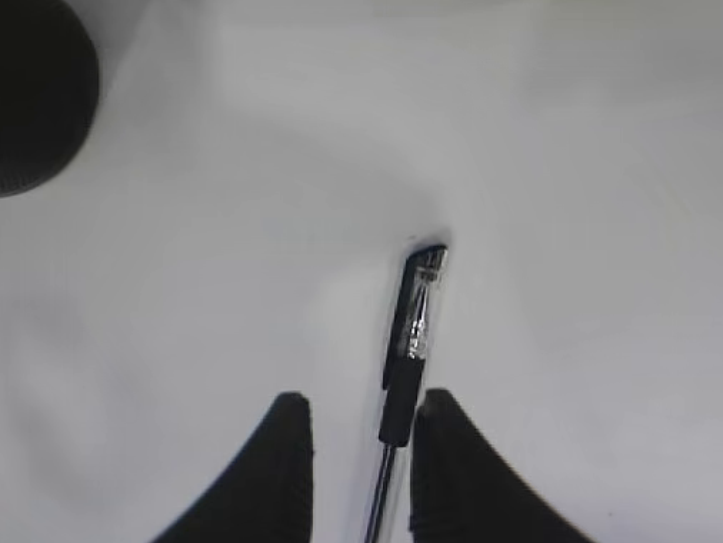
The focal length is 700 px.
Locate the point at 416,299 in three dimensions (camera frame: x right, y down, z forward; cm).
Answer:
(1.8, 0.9, 23.1)

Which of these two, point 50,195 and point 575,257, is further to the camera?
point 50,195

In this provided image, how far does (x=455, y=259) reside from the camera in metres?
0.235

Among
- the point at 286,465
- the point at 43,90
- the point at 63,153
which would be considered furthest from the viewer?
the point at 63,153

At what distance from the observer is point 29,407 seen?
25.5 cm

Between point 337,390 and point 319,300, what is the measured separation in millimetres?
31

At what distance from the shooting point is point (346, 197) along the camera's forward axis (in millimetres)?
238

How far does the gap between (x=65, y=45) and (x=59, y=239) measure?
0.068 m

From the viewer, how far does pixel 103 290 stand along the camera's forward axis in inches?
9.85

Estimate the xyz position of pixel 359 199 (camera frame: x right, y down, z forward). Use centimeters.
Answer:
(-0.1, -2.5, 23.8)

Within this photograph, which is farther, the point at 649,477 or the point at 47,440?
the point at 47,440

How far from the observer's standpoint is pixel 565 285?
23.0 cm

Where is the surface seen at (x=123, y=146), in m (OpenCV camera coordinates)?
(-0.084, -0.044, 0.248)

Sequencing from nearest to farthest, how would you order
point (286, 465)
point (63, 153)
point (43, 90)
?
point (286, 465) → point (43, 90) → point (63, 153)

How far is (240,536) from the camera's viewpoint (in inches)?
2.98

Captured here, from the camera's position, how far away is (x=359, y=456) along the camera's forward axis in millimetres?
240

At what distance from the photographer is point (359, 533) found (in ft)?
0.791

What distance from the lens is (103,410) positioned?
251 mm

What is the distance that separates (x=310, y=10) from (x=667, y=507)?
20.2 centimetres

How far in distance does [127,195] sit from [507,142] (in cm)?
13.3

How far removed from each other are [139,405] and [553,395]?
0.469 feet

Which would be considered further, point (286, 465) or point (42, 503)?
point (42, 503)

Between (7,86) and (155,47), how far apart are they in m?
0.061
